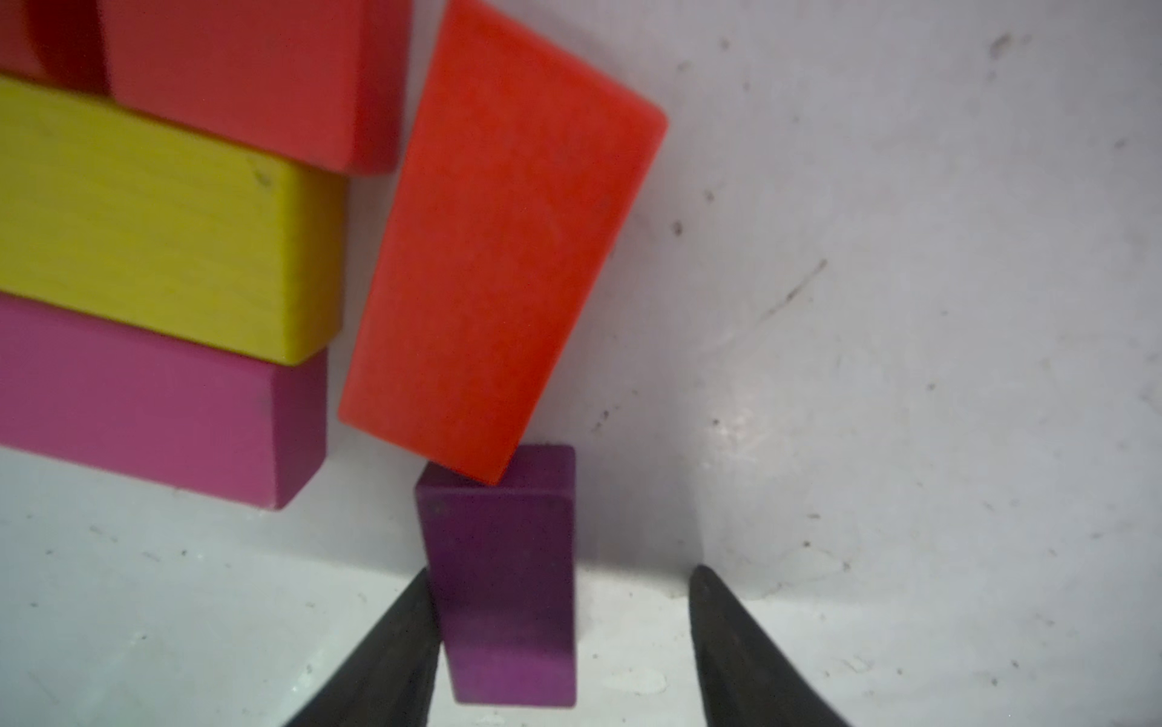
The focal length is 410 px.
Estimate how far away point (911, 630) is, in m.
0.100
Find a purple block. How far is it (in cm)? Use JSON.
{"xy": [503, 579], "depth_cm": 8.0}
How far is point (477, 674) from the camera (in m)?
0.092
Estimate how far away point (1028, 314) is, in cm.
7.0
